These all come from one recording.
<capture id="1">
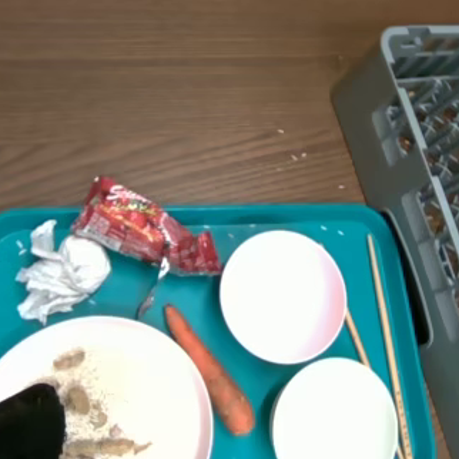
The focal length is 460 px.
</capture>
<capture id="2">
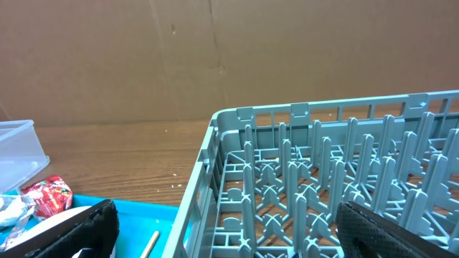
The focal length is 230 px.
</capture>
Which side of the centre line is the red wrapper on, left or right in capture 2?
left

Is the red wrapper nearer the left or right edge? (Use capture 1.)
left

